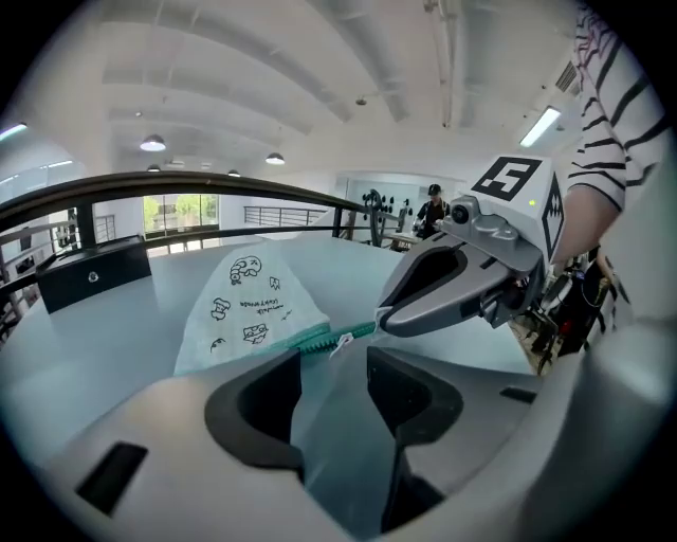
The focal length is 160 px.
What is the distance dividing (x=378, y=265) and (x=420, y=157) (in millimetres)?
4337

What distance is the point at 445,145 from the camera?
277.6 centimetres

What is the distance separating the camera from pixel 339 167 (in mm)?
4432

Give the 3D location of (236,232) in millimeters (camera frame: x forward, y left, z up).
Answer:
(635, 450, 169)

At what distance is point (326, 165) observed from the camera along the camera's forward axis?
4579 millimetres

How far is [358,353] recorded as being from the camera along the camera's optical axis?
0.166m

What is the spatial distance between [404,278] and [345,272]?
264 mm

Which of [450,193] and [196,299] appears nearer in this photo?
[196,299]

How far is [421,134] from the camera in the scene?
298.1cm

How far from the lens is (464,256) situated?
0.112 metres

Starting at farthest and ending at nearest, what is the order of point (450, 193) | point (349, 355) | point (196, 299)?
point (450, 193) > point (196, 299) > point (349, 355)

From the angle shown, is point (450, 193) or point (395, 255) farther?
point (450, 193)

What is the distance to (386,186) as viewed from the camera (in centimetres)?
516.5

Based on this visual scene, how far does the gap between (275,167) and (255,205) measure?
1712mm

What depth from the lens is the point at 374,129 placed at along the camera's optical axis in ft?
11.462

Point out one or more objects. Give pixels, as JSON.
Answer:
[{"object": "pouch", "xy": [249, 302]}]

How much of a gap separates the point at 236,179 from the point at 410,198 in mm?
5556

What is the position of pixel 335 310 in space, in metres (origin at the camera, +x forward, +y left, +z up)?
(0.238, 0.002, -0.062)
